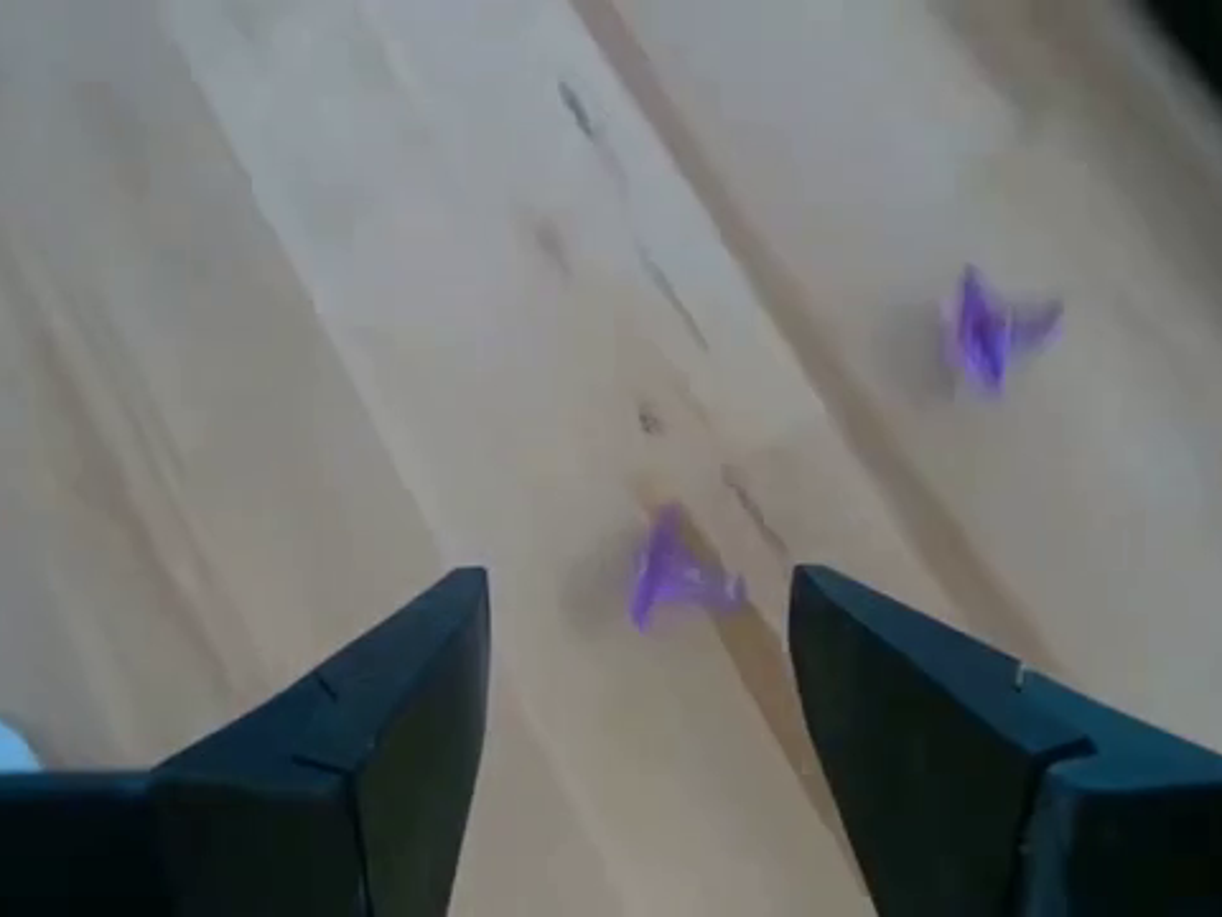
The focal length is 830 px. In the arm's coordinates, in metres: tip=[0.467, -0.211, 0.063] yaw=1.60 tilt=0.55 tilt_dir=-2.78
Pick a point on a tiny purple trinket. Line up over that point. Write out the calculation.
Tiny purple trinket: pixel (678, 582)
Going straight down, the gripper lands at: (686, 595)
Gap right in the picture ~ -0.002 m
Gap up in the picture ~ 0.002 m
Picture right, in the arm's axes = (cos(yaw), sin(yaw)) = (cos(1.60), sin(1.60)) = (-0.029, 1.000)
Picture up, in the arm's axes = (-sin(yaw), cos(yaw)) = (-1.000, -0.029)
Move = gap right * picture right + gap up * picture up = -0.002 * (-0.029, 1.000) + 0.002 * (-1.000, -0.029) = (-0.002, -0.002) m
New position = tip + move = (0.467, -0.211) + (-0.002, -0.002) = (0.465, -0.213) m
Distance to move = sqrt((-0.002)**2 + (-0.002)**2) = 0.003 m
Already lined up (within 0.02 m)? 0.003 < 0.02, so yes
